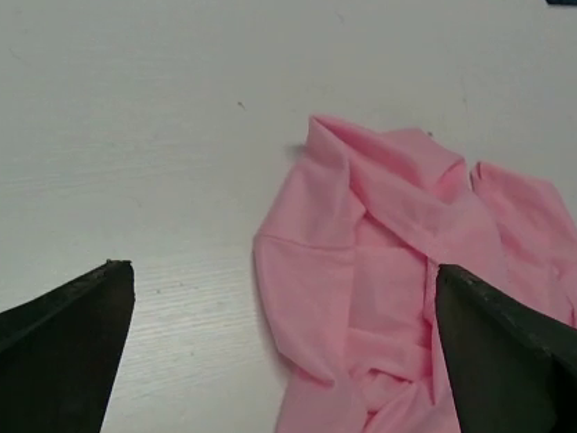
Input: Please report the distance between the lens and the spot at (370,151). Answer in mm.
Output: Approximately 485 mm.
Input: how far apart the spot at (11,367) and the spot at (105,28)
Answer in mm.
Output: Approximately 471 mm.
Input: does the spot at (11,367) sit further than 200 mm away from the lens
Output: No.
Input: How far from the camera would you say the spot at (375,209) is? Answer in mm.
Output: Approximately 477 mm.
Input: Say how far the spot at (65,25) is from the spot at (288,280). Answer in mm.
Output: Approximately 303 mm.
Input: Give the depth of the spot at (105,28) relative to the camera. Answer in mm.
Output: Approximately 500 mm.
